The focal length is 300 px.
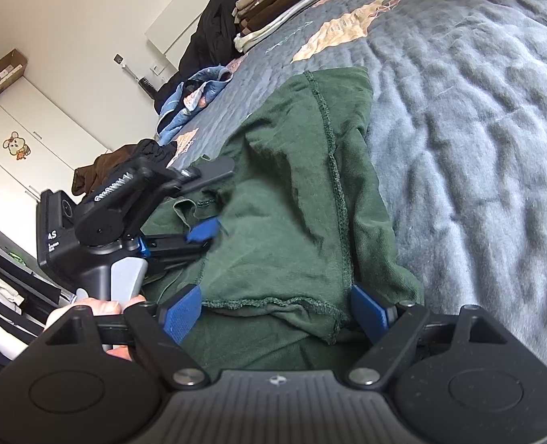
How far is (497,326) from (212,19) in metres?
1.315

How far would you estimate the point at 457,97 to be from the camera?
0.166 meters

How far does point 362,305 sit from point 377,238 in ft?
0.141

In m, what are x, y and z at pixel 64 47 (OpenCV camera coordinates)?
(-1.557, -1.291, 1.522)

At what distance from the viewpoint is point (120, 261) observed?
20.7 cm

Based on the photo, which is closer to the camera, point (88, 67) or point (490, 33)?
point (490, 33)

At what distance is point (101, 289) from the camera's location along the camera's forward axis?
7.60 inches

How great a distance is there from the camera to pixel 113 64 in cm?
166.4

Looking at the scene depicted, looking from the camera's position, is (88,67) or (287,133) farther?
(88,67)

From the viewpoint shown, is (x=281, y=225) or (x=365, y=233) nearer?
(x=365, y=233)

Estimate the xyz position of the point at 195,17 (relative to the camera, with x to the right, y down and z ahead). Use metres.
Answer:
(-0.432, -1.125, 1.328)

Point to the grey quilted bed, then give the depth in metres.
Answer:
[481,149], 0.135 metres

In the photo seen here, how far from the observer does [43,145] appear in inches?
70.13

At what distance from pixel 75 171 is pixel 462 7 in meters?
1.501

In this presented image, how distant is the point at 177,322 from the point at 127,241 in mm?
137

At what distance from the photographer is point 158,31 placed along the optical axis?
140.9 cm

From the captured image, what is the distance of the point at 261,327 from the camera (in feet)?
0.520

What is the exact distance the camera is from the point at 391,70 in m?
0.250
